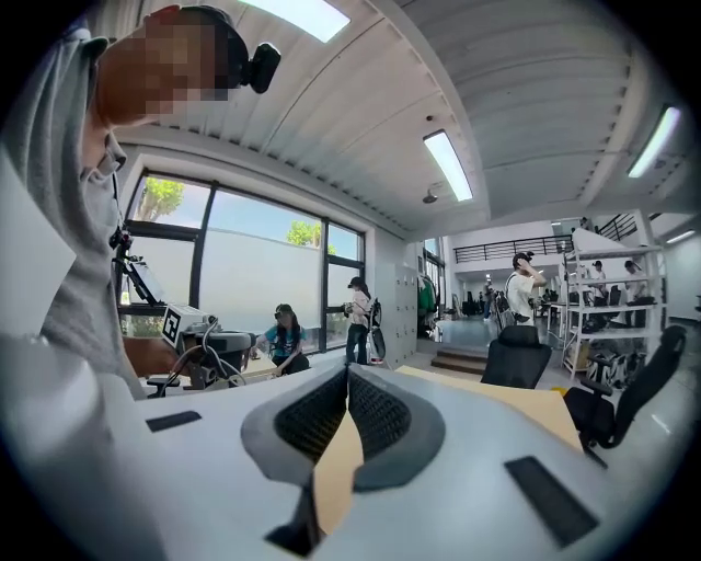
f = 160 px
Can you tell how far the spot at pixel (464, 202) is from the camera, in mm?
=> 2294 mm
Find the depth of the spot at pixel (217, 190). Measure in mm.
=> 1496 mm
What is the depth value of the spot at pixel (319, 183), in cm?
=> 204.1 cm
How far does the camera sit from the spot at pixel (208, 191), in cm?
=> 143.4 cm
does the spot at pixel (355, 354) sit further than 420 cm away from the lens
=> no
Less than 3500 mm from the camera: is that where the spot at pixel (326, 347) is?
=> yes
